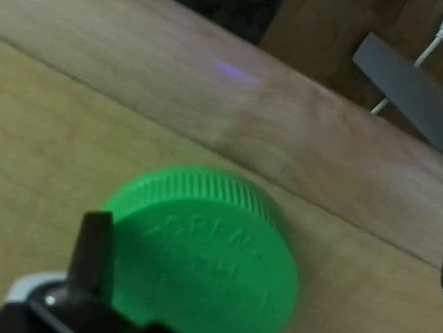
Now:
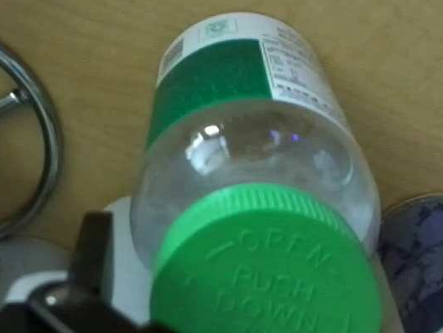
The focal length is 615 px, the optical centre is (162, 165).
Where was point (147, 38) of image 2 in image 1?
out of view
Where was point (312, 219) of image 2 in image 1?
moved
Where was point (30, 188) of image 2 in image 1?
out of view
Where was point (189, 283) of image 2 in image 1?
moved
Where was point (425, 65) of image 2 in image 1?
out of view
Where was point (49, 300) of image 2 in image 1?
on the gripper
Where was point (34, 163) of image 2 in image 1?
out of view
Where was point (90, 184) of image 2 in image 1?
out of view
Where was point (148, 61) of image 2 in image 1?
out of view
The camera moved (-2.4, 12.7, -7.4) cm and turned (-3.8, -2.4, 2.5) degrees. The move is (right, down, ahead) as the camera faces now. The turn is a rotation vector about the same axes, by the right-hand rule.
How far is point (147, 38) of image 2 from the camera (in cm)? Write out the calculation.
Same point in image 1: out of view, so can't triangulate
Depth ≈ 29.1 cm
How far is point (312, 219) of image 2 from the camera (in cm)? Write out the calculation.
Same point in image 1: it moved, so can't triangulate
Depth ≈ 14.8 cm
